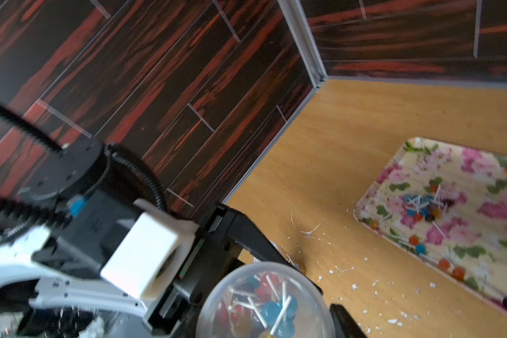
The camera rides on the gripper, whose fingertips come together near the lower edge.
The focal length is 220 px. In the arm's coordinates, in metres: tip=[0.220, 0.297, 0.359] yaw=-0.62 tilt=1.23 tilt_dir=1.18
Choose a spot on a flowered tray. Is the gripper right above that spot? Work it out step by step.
Flowered tray: pixel (488, 230)
Where the gripper would land: (262, 319)
Offset right in the picture ~ 0.195 m
Offset up in the picture ~ 0.157 m
Picture right, in the arm's axes = (cos(yaw), sin(yaw)) = (cos(-0.62), sin(-0.62)) = (0.814, -0.581)
Picture up, in the arm's axes = (-sin(yaw), cos(yaw)) = (0.581, 0.814)
Move = offset right * picture right + offset up * picture up = 0.195 * (0.814, -0.581) + 0.157 * (0.581, 0.814) = (0.250, 0.015) m
Goal = tip + move = (0.220, 0.297) + (0.250, 0.015) = (0.470, 0.312) m
Length of the move = sqrt(0.250**2 + 0.015**2) = 0.250 m
Lined up (within 0.02 m)? 0.250 >= 0.02, so no
